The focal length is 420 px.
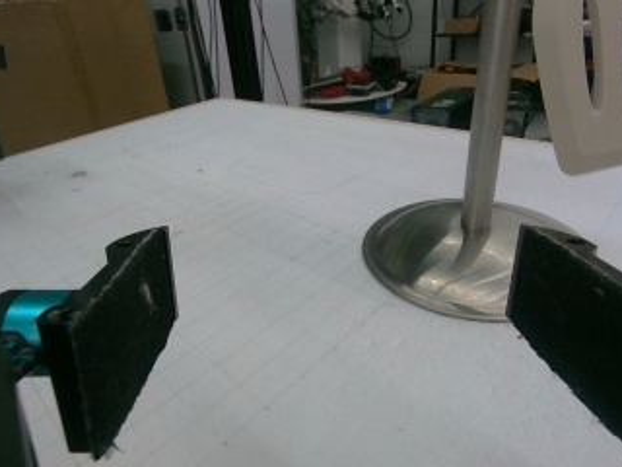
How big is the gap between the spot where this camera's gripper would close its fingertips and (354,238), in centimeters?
20.7

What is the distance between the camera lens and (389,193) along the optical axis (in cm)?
37.8

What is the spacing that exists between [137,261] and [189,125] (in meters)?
0.61

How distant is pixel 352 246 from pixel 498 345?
0.12 metres

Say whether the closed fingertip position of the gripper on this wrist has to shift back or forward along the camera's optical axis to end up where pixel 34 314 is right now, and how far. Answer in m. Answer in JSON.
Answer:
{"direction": "back", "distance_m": 0.043}

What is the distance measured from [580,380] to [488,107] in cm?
19.5

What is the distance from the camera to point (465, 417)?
182mm

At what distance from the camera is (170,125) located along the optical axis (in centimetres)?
65.9

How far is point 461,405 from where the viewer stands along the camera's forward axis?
0.19 m

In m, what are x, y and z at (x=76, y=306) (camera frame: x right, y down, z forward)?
(-0.036, 0.011, 0.064)

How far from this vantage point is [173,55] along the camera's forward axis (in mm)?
2230

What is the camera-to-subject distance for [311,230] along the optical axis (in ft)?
1.09

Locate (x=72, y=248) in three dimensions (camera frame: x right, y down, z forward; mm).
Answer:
(-196, 12, 340)

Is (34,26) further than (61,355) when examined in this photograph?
Yes

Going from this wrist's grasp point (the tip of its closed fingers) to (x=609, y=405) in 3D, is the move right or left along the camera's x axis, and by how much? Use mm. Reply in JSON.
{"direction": "right", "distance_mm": 43}

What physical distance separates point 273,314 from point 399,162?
253mm

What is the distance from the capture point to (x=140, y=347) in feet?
0.27

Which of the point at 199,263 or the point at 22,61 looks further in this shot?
the point at 22,61

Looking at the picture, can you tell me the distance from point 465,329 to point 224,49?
5.281ft

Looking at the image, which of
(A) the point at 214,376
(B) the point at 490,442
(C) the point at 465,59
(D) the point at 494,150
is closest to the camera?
(B) the point at 490,442

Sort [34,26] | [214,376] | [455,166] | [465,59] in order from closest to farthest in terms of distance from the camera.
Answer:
[214,376], [455,166], [34,26], [465,59]

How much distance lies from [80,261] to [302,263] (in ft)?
0.57

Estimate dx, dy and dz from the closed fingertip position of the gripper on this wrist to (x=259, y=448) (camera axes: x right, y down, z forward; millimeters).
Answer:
(-27, 84, 64)

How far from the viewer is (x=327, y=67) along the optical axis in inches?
123.47

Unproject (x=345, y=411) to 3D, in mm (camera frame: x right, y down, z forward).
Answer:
(15, 79, 189)

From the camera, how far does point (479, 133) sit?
248 mm

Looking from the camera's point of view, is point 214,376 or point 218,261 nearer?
point 214,376
